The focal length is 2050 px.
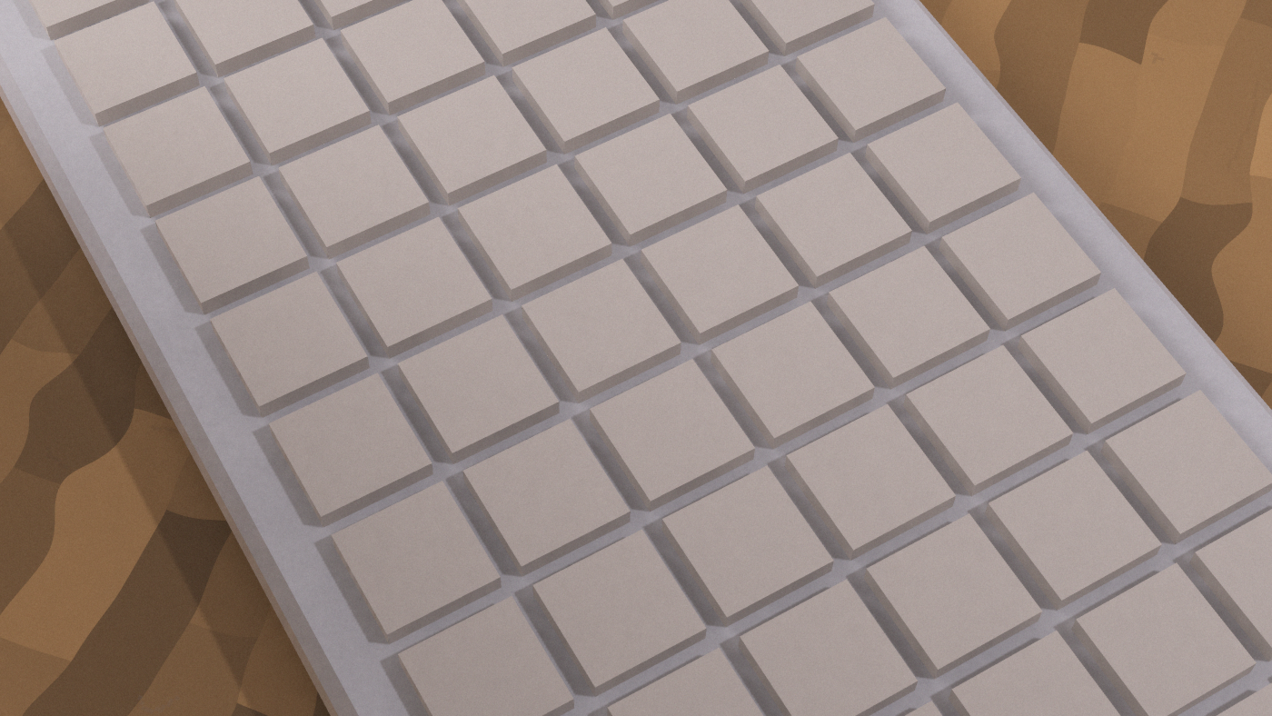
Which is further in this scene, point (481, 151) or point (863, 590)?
point (481, 151)

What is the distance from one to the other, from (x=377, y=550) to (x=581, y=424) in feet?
0.108

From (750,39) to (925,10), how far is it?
30 mm

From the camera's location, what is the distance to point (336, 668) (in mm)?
256

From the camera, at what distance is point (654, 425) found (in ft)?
0.892

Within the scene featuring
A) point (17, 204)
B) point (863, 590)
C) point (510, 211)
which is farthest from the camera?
point (17, 204)

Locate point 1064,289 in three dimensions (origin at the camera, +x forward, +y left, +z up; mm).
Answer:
(285, -59, 10)

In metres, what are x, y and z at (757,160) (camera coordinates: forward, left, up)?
(0.296, -0.017, 0.029)

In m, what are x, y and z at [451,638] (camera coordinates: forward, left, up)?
(0.255, 0.023, -0.035)

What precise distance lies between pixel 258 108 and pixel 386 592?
0.267 ft

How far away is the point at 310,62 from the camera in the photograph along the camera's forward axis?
30.4 cm

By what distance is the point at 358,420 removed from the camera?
10.69 inches

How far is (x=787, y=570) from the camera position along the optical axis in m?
0.261

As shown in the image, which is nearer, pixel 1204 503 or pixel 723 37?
pixel 1204 503

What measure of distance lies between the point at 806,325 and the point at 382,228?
6.1 cm

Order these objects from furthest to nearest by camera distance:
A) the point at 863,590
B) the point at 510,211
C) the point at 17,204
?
the point at 17,204 → the point at 510,211 → the point at 863,590

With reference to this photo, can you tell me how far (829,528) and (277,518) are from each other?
0.236 feet

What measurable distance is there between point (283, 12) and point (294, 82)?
0.014m

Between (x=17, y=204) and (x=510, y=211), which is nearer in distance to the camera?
(x=510, y=211)

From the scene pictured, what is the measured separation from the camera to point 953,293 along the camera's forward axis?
0.931 ft

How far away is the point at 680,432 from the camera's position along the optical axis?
0.271 metres

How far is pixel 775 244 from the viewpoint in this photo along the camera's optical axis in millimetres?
291

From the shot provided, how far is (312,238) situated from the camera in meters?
0.291
